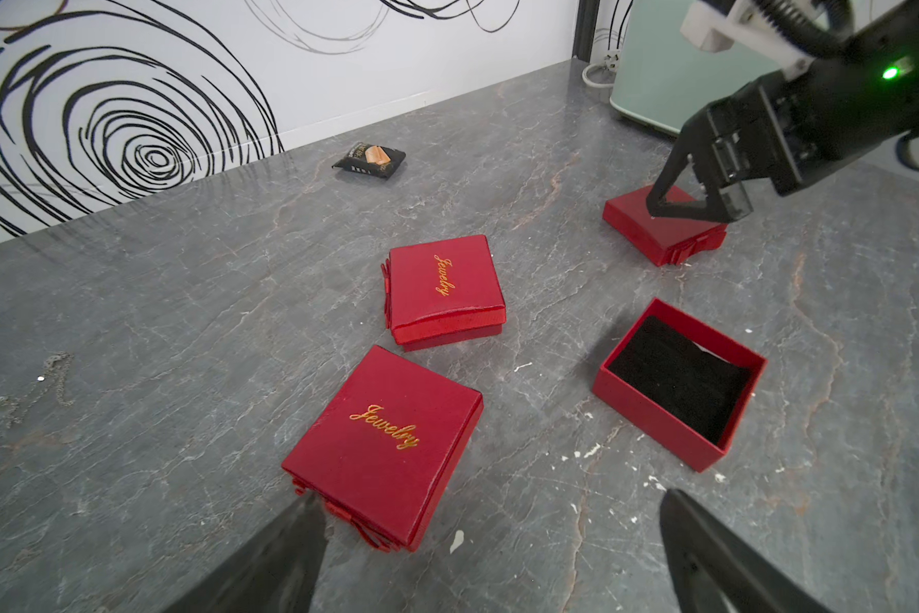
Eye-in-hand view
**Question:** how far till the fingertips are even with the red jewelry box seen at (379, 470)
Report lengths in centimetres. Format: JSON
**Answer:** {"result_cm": 6.9}

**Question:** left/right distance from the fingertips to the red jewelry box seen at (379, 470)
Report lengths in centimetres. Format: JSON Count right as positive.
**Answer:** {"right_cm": -6.1}

